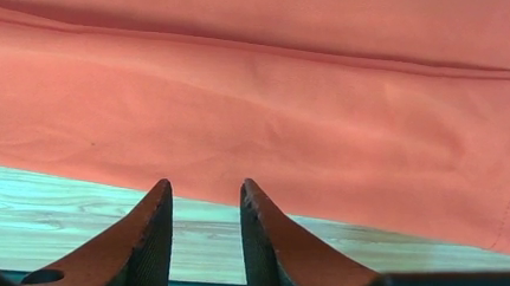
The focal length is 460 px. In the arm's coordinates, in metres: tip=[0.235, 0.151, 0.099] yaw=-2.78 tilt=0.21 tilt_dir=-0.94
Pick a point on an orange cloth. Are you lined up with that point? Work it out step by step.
Orange cloth: at (350, 28)
Going straight down, the gripper lands at: (218, 66)
Offset right in the image ≈ 0.057 m
Offset up in the image ≈ 0.018 m
Image right, in the arm's axes = (cos(yaw), sin(yaw)) = (cos(-2.78), sin(-2.78)) = (-0.935, -0.354)
Image up, in the arm's axes = (-sin(yaw), cos(yaw)) = (0.354, -0.935)
Move = offset right * image right + offset up * image up = 0.057 * (-0.935, -0.354) + 0.018 * (0.354, -0.935) = (-0.047, -0.037) m
Goal = tip + move = (0.235, 0.151) + (-0.047, -0.037) = (0.188, 0.114) m
Length of the move = sqrt((-0.047)^2 + (-0.037)^2) = 0.060 m
Lined up (within 0.02 m)? 0.060 >= 0.02, so no
